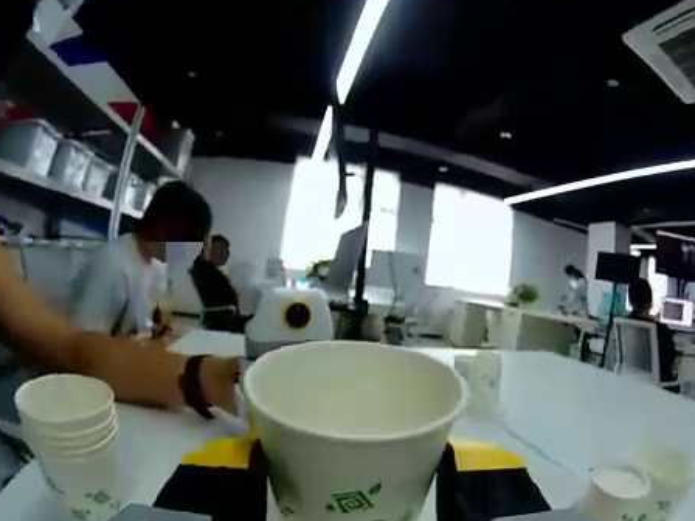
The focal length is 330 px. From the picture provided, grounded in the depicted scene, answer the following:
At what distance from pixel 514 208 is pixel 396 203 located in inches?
90.16

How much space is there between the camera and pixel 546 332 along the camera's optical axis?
329.3 centimetres

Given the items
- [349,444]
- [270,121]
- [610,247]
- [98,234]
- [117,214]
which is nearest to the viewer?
[349,444]

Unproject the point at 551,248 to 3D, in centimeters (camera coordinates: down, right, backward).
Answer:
(-31.3, 392.4, -548.5)

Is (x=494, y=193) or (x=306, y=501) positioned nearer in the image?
(x=306, y=501)

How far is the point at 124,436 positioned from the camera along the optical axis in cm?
25.4

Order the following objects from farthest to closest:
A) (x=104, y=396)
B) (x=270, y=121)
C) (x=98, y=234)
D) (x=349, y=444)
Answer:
(x=270, y=121) > (x=98, y=234) > (x=104, y=396) > (x=349, y=444)

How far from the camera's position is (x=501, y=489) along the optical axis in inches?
2.57

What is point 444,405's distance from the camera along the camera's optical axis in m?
0.105

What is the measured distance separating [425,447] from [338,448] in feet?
0.082

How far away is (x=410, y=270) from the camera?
5052 millimetres

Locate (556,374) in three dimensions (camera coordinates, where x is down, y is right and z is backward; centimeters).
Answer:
(28.8, 55.6, -70.7)

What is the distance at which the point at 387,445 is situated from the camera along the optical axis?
0.071 meters

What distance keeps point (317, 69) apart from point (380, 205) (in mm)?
2633

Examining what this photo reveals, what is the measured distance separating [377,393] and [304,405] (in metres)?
0.031

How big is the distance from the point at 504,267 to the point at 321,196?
3342 millimetres

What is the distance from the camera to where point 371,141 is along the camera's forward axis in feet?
3.746

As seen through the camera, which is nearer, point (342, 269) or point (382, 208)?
point (342, 269)

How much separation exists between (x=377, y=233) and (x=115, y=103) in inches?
157.30

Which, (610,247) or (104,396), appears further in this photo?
(610,247)

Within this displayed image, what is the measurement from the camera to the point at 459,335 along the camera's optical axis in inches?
178.55

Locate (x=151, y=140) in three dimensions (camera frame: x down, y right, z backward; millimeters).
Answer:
(-1393, -2155, -3019)

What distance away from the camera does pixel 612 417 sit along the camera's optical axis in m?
0.394
